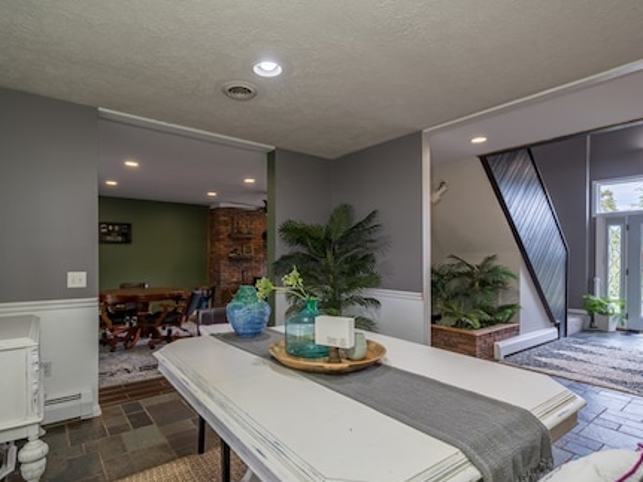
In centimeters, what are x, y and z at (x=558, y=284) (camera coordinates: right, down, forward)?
(362, 69, 589)

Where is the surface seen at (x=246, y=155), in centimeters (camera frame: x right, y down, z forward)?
(-90, -99, 430)

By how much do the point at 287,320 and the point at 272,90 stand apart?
1.69m

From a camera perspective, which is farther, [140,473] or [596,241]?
[596,241]

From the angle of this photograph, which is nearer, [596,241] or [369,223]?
[369,223]

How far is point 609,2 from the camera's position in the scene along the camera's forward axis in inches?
69.7

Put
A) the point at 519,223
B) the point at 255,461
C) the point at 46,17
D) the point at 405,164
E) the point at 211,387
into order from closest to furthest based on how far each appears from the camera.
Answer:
the point at 255,461
the point at 211,387
the point at 46,17
the point at 405,164
the point at 519,223

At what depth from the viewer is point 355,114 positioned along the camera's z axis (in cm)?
301

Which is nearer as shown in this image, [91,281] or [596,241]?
[91,281]

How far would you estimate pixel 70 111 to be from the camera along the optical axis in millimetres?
2617

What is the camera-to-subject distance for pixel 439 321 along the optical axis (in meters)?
4.90

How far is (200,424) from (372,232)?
242cm

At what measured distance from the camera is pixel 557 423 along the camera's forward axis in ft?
3.60

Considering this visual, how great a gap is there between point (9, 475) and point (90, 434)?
49 cm

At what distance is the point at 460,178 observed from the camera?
4.74 meters

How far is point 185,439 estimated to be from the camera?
2.37 m

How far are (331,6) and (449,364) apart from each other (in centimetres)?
166

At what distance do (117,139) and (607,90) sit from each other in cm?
413

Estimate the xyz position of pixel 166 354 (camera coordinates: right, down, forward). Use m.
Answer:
(-0.73, 0.53, 1.64)

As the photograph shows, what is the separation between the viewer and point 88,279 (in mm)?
2658

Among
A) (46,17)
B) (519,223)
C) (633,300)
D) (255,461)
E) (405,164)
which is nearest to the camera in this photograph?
(255,461)

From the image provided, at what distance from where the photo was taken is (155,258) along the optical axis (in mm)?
7593

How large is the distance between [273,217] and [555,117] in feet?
8.62
